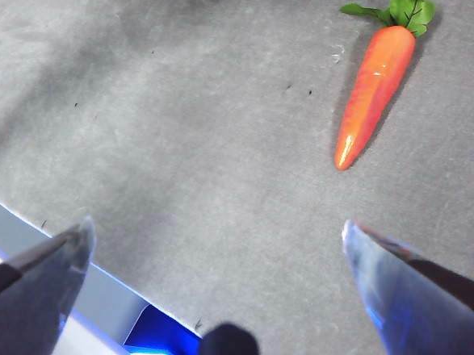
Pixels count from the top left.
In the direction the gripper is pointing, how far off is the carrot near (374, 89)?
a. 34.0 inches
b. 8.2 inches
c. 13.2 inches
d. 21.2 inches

b.

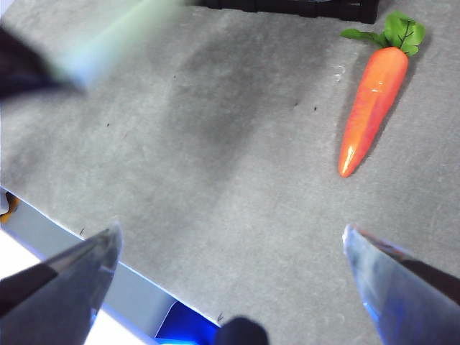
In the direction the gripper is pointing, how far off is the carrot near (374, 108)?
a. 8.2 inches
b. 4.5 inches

a.

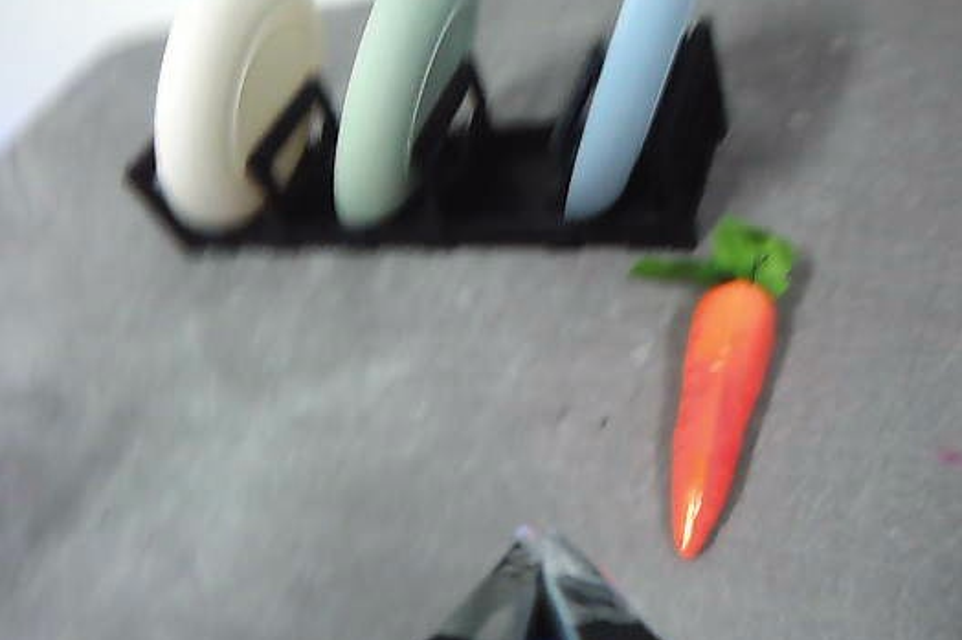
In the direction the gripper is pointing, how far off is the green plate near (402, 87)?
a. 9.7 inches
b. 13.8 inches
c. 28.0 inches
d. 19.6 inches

b.

